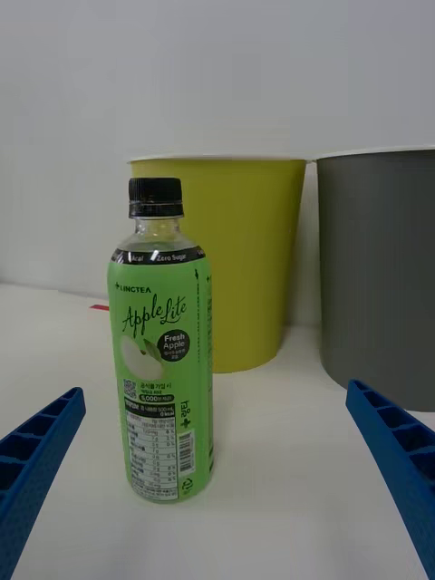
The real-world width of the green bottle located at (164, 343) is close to 6 cm.
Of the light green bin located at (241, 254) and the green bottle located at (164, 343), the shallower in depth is the green bottle.
